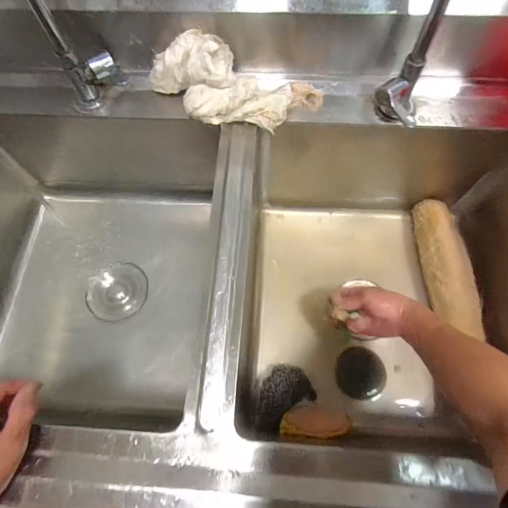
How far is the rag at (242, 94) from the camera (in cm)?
46.8
